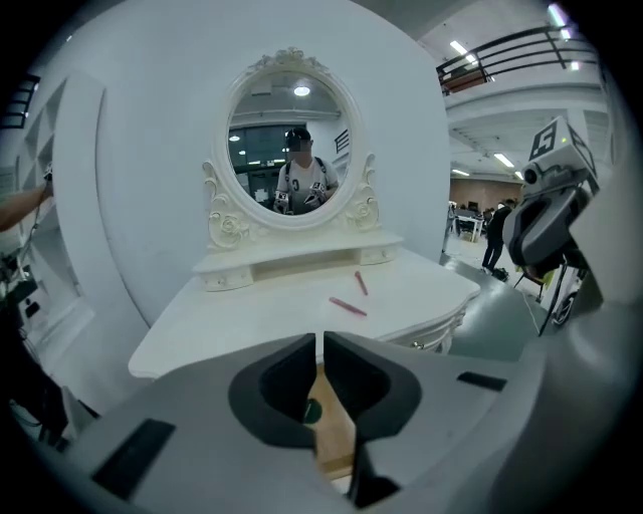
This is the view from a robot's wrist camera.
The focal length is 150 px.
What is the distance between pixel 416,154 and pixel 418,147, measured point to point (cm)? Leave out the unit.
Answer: 4.5
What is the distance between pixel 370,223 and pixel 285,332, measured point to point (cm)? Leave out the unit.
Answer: 52.8
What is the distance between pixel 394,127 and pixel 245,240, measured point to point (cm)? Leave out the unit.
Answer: 79.2
